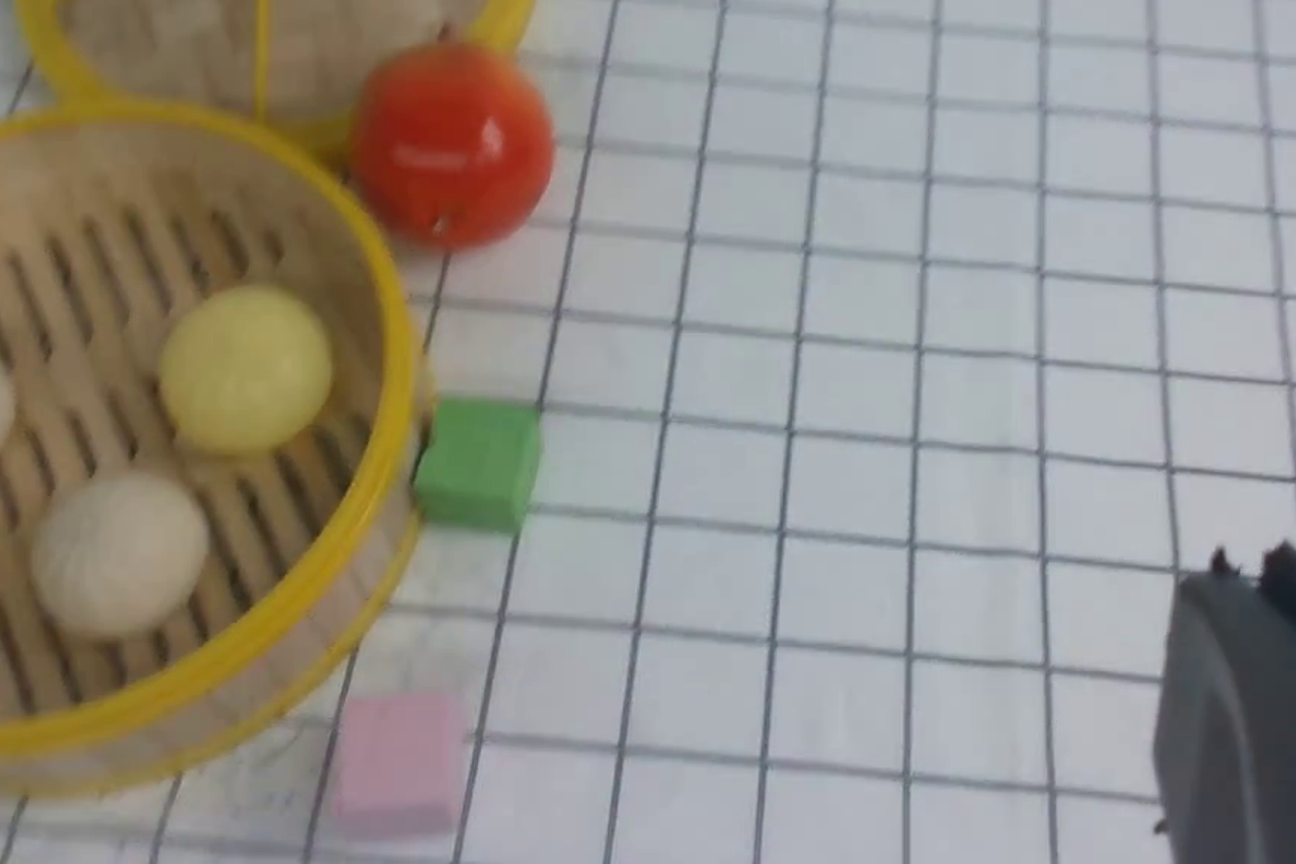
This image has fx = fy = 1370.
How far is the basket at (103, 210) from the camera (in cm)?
48.0
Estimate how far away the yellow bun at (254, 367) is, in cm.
45.1
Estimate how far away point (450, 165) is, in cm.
50.1
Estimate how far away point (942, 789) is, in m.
0.458
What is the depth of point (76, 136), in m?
0.508
